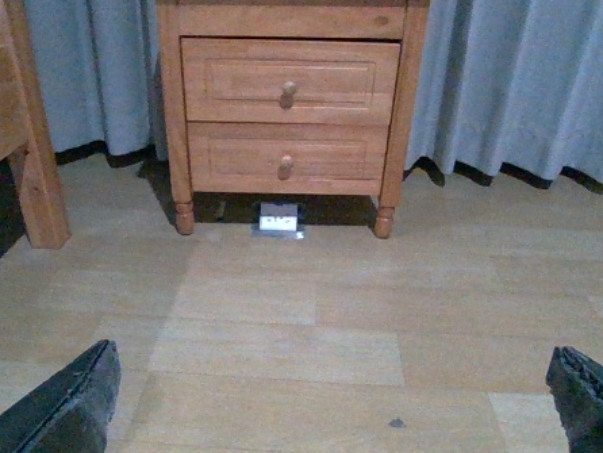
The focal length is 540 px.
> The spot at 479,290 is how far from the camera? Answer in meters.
1.013 m
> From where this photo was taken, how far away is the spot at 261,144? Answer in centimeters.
99.6 cm
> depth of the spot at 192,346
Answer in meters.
0.849 m
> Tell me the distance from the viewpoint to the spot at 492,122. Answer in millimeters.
1251 mm
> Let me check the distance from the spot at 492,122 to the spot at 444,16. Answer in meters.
0.264 m
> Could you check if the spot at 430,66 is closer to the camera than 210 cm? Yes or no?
Yes
